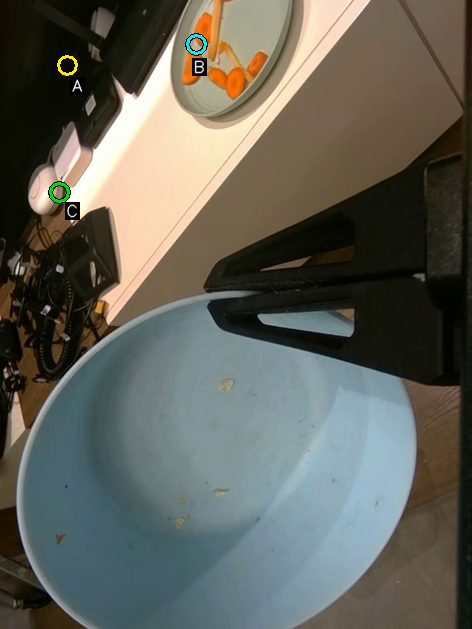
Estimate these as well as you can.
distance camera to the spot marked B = 59.0cm
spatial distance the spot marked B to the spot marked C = 38.8cm
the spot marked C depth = 81.4cm
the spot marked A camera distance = 76.8cm
